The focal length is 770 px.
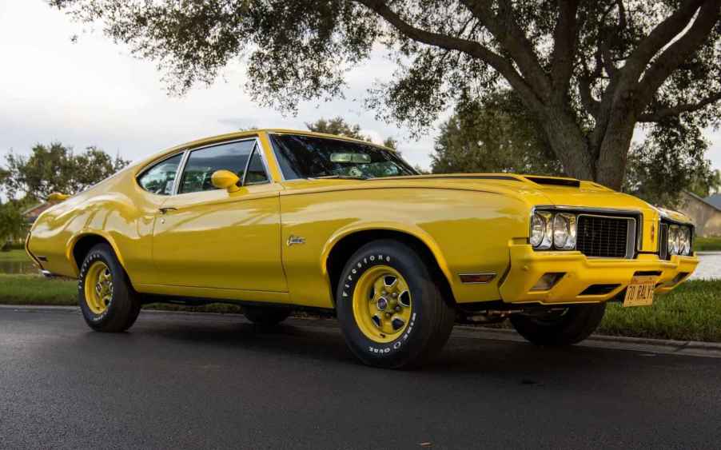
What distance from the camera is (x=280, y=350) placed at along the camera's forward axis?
6.31 m

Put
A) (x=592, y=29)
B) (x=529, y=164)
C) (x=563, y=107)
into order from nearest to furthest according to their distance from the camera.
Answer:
(x=563, y=107), (x=592, y=29), (x=529, y=164)

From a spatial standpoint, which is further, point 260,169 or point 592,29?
point 592,29

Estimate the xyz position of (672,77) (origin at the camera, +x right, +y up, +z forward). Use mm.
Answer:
(6411, 3037, 15828)

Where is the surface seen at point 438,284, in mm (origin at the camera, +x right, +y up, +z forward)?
(506, -384, 5000)

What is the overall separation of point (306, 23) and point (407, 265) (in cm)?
979

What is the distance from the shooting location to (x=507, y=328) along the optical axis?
24.9 ft

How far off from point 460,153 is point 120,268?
121 ft

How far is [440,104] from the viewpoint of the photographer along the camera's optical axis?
16172mm

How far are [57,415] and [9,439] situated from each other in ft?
1.49

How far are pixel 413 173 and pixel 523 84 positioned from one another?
6480mm

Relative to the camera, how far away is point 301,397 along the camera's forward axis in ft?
14.6

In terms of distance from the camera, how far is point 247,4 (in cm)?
1124

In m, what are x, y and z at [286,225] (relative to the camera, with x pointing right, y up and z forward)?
(-0.55, 0.00, 5.70)

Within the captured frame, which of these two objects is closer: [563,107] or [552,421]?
[552,421]

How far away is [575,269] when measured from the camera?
15.4ft

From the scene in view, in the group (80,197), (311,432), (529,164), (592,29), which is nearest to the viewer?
(311,432)

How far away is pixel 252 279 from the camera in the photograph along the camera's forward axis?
19.7ft

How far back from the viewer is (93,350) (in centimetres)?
634

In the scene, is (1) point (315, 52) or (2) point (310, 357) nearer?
(2) point (310, 357)

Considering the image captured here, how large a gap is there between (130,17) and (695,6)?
9546 millimetres

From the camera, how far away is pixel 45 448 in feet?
11.4

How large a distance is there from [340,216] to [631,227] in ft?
6.39
